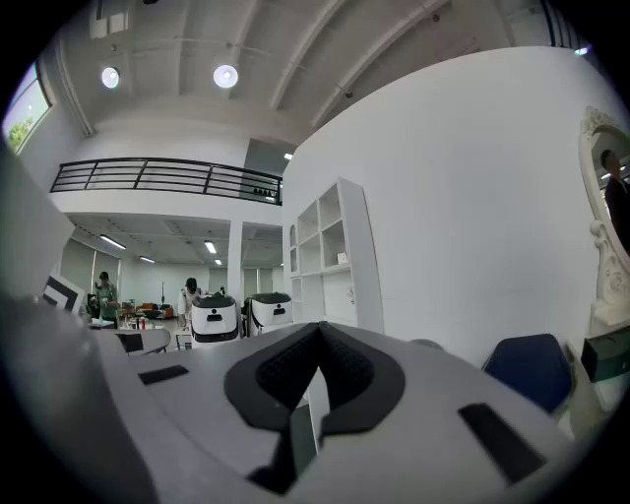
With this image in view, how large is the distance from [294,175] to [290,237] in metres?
1.48

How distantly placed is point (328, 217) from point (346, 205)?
0.28m

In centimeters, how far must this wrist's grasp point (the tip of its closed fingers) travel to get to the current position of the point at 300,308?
158.1

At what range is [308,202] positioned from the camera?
1963mm

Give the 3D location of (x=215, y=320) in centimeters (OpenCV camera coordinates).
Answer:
(-113.1, 75.9, 137.8)

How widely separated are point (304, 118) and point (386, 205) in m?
5.08

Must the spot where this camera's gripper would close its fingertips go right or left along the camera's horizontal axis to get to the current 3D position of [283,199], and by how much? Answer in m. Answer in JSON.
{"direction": "left", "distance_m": 0.721}

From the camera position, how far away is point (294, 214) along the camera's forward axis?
235.5 cm

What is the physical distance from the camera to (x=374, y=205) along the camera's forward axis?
40.86 inches

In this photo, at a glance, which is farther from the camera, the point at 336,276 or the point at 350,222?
the point at 336,276

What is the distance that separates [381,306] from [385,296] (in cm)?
7.1

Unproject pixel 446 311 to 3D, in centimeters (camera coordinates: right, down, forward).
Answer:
(66.9, 30.7, 59.4)

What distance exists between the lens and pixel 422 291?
71.7cm

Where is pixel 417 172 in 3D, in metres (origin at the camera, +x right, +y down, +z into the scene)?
(0.622, -0.490, 0.750)

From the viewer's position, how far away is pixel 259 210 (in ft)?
9.01

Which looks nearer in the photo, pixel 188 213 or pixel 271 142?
pixel 188 213

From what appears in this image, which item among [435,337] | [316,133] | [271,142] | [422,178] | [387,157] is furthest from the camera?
[271,142]

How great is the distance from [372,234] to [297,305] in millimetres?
1101

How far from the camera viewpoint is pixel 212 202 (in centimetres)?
230.2

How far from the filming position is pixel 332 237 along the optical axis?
120.1cm

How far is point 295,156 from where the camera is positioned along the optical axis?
8.514 ft

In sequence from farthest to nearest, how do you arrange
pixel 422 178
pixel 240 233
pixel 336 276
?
pixel 240 233 > pixel 336 276 > pixel 422 178

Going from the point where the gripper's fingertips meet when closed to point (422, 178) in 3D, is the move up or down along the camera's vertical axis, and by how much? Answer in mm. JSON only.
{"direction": "up", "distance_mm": 493}

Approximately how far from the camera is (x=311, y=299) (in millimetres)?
1438

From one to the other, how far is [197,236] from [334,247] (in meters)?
3.85

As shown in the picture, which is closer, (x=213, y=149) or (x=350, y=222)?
(x=350, y=222)

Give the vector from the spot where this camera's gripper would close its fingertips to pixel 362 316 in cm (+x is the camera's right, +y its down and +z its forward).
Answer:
(27.6, 32.5, 70.7)
